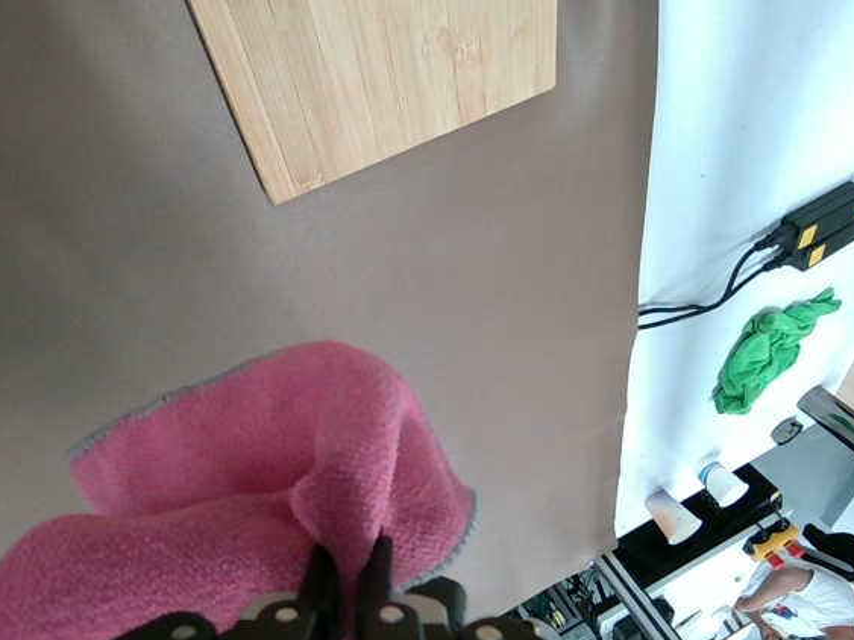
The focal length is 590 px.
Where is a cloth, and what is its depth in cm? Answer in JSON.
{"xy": [768, 348], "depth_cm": 90.3}
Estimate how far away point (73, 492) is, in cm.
52.2
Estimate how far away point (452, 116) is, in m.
0.439
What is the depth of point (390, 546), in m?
0.152
